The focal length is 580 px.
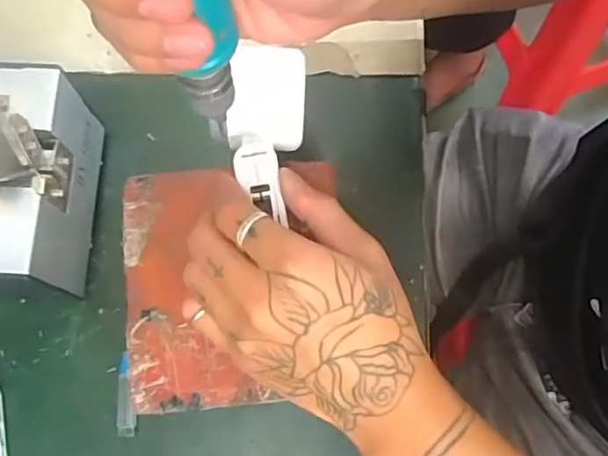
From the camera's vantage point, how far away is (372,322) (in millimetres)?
272

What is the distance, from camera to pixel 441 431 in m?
0.265

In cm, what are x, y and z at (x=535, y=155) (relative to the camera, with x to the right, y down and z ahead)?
(21.1, -6.4, 53.3)

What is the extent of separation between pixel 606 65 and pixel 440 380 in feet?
3.236

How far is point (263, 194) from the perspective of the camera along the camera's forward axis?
0.320 metres

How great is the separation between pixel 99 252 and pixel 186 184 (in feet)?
0.278

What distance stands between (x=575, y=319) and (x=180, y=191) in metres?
0.299

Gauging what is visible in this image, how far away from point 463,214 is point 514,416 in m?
0.191

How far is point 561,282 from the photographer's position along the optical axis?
0.448 metres

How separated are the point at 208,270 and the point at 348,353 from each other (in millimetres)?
79

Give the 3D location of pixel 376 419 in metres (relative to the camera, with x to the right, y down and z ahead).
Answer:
(0.035, 0.093, 0.273)

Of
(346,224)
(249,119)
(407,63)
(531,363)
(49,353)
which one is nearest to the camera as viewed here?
(346,224)

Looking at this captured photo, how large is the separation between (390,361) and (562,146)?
35.4 cm

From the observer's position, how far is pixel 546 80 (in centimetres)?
108.7

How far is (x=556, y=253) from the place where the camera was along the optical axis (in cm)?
45.5

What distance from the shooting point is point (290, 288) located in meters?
0.260

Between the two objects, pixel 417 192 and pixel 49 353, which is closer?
pixel 49 353

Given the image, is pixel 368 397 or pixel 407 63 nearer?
pixel 368 397

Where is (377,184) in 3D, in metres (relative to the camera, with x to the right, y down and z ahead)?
(0.055, -0.031, 0.436)

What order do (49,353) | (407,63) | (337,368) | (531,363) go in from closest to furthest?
1. (337,368)
2. (49,353)
3. (407,63)
4. (531,363)

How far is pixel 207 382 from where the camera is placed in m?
0.328

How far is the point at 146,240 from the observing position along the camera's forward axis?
353 millimetres

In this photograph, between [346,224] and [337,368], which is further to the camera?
[346,224]
